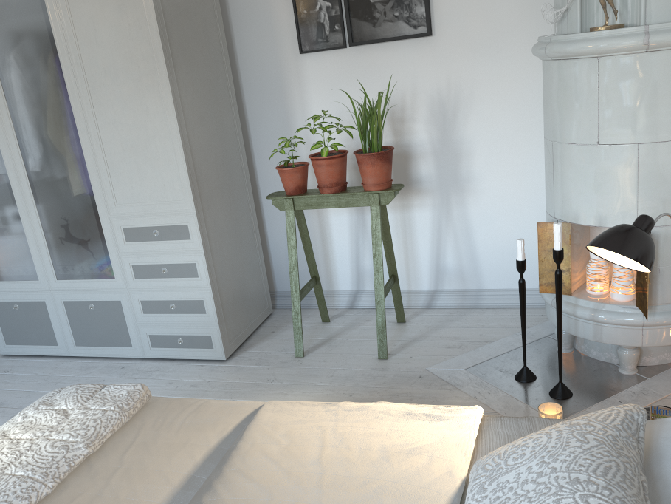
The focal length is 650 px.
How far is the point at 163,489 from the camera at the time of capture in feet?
4.62

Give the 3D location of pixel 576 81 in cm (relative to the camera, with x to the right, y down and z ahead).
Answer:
(89, -63, 243)

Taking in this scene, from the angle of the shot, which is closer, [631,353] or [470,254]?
[631,353]

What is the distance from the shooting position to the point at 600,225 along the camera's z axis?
2514mm

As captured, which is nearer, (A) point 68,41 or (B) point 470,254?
(A) point 68,41

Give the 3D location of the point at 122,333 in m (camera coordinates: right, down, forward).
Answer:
(-1.11, 0.43, 3.41)

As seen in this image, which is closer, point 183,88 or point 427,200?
point 183,88

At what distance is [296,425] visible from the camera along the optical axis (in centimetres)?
155

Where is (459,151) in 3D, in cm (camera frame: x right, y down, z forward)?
(63, -51, 333)

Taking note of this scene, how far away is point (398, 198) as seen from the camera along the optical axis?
11.5 feet

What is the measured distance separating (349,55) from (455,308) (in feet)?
4.72

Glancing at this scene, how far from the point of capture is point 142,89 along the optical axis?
2.93 meters

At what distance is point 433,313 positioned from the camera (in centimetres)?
351

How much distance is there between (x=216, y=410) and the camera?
1.74 meters

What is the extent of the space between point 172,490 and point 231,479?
6.5 inches

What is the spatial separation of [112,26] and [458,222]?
189cm

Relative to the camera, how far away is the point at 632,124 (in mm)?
2343

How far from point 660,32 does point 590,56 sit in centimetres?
23

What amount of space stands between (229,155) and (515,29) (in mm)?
1515

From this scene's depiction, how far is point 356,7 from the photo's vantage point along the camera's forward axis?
10.7 ft

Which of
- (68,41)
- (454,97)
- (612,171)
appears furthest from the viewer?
(454,97)

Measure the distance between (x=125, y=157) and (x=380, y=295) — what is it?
4.43ft

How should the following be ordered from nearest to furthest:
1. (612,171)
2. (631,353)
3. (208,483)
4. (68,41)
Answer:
(208,483) → (612,171) → (631,353) → (68,41)
